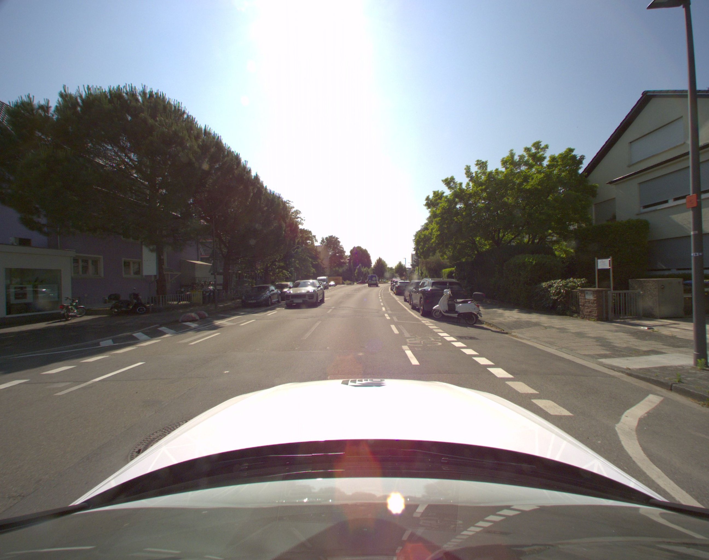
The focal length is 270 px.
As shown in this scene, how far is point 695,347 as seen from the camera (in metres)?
5.27

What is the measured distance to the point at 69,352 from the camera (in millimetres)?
6599

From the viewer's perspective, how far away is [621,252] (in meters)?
12.0

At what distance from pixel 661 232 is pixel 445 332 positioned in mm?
12477

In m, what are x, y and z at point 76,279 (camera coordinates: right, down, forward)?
(-17.08, 0.06, 16.03)

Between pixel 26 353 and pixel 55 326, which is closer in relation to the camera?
pixel 26 353

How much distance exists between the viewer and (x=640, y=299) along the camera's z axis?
27.4 feet

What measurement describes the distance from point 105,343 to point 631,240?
20.0 metres

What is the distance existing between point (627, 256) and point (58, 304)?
93.3 feet

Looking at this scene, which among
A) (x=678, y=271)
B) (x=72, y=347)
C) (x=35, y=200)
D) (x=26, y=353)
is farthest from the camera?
(x=678, y=271)

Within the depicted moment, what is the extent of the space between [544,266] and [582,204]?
574 centimetres

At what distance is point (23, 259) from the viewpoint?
1259 centimetres

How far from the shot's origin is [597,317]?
8.42 m

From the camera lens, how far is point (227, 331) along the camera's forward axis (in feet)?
28.3

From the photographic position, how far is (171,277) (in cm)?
2422

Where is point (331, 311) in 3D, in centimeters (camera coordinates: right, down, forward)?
(-139, 165, 1338)

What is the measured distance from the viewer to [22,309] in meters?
14.0

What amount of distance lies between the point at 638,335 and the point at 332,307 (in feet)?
40.8

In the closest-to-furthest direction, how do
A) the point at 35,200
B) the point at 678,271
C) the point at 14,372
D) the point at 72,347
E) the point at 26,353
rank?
the point at 14,372
the point at 26,353
the point at 72,347
the point at 35,200
the point at 678,271

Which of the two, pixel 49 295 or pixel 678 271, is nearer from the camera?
pixel 678 271

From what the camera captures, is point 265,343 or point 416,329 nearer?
point 265,343

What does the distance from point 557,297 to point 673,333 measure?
365 centimetres

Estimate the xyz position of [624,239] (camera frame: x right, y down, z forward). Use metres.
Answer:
(11.87, -1.73, 11.88)
